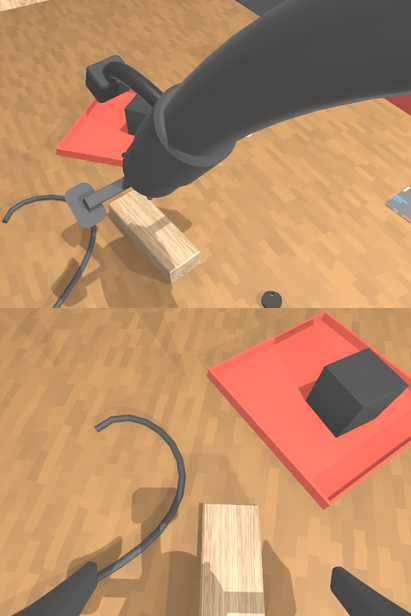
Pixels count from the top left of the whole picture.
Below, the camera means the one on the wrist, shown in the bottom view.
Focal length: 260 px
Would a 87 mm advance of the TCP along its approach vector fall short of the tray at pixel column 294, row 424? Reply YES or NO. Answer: YES.
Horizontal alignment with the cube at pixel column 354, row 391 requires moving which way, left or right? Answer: Right.
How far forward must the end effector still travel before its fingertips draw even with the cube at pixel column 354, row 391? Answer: Approximately 108 mm.
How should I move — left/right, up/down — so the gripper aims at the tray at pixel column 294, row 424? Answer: 86 mm to the right, 64 mm up.
